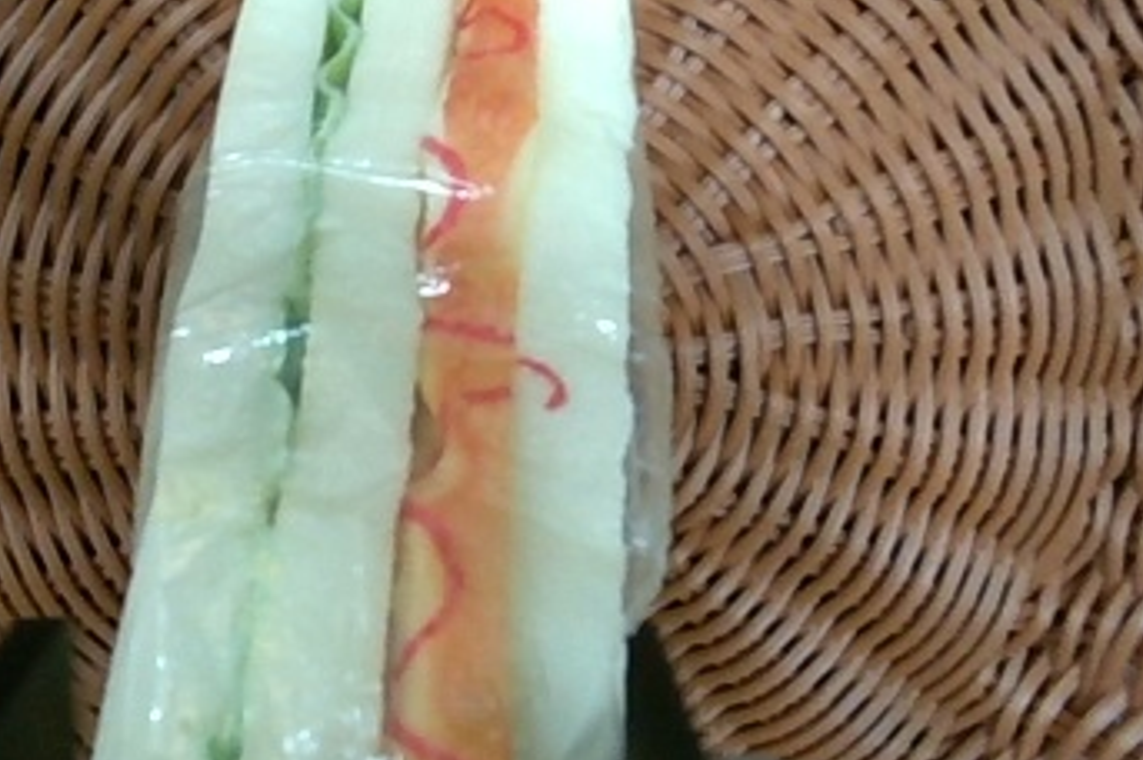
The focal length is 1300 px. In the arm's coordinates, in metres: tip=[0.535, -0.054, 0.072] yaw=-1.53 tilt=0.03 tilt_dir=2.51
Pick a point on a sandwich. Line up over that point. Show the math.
Sandwich: pixel (381, 445)
Spot straight below the gripper: (343, 674)
Error right in the picture: about 0.007 m
Error up in the picture: about 0.039 m
Picture right, in the arm's axes = (cos(yaw), sin(yaw)) = (cos(-1.53), sin(-1.53)) = (0.041, -0.999)
Picture up, in the arm's axes = (-sin(yaw), cos(yaw)) = (0.999, 0.041)
Move = error right * picture right + error up * picture up = 0.007 * (0.041, -0.999) + 0.039 * (0.999, 0.041) = (0.039, -0.005) m
Target = tip + move = (0.535, -0.054) + (0.039, -0.005) = (0.574, -0.059) m
Length of the move = sqrt(0.039^2 + (-0.005)^2) = 0.039 m
Lined up to begin with (within 0.02 m)? 0.039 >= 0.02, so no
